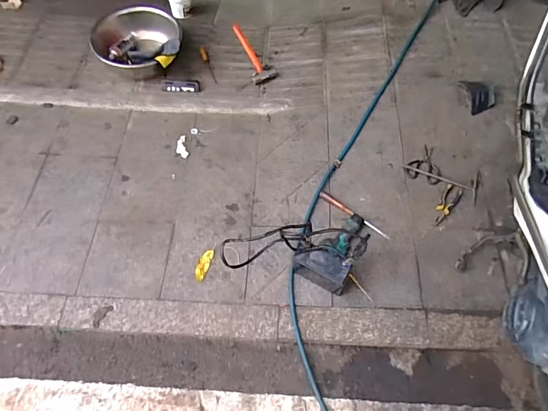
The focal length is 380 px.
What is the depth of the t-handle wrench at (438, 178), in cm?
149.0
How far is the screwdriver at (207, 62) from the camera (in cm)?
184.0
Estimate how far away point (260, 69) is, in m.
1.78
